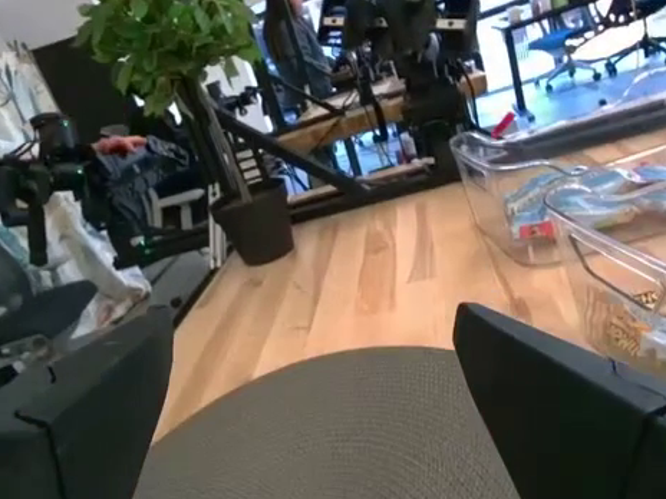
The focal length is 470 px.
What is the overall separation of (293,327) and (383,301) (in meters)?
0.097

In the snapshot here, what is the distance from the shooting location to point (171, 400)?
42.7cm

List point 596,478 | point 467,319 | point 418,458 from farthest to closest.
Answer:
1. point 418,458
2. point 467,319
3. point 596,478

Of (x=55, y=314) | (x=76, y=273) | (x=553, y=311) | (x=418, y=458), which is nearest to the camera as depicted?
(x=418, y=458)

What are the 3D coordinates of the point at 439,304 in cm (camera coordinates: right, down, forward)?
(9.8, 5.2, 44.7)

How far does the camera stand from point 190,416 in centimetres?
39.8

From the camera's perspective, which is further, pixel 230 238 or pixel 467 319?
pixel 230 238

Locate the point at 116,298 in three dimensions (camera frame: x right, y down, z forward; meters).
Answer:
(-1.224, 0.281, 2.519)

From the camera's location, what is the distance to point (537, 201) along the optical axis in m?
0.502

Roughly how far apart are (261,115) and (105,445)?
2150 millimetres

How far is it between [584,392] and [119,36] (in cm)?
59.3

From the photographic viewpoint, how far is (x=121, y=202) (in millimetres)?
810

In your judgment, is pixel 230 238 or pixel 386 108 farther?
pixel 386 108

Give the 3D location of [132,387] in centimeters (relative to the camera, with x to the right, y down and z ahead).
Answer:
(-3.4, 2.4, 7.6)

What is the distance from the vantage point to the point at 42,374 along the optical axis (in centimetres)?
6.4

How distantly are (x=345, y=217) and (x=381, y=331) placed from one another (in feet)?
1.119

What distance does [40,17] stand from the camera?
2596mm

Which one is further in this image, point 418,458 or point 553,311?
point 553,311

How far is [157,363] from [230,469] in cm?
27.7

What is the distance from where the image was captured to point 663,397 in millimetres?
70

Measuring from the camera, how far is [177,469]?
341 millimetres

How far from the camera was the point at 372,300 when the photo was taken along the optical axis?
49.2 cm

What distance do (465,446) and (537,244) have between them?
261 mm
